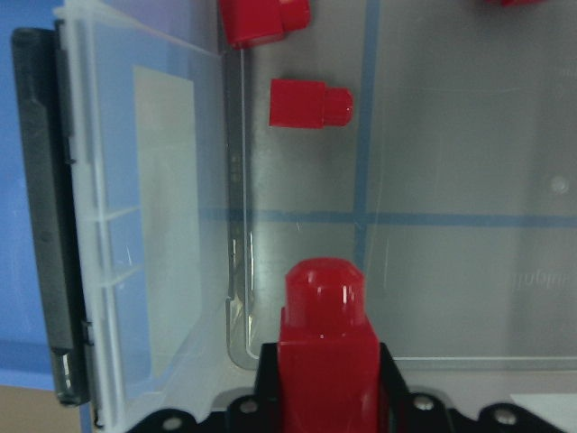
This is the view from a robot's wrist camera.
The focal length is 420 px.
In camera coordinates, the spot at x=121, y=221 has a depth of 17.6cm.
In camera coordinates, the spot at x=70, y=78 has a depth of 15.5cm.
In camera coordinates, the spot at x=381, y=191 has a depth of 32.7cm.
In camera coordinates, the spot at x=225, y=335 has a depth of 35.5cm.
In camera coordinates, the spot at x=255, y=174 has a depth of 32.5cm.
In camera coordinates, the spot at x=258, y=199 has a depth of 33.0cm.
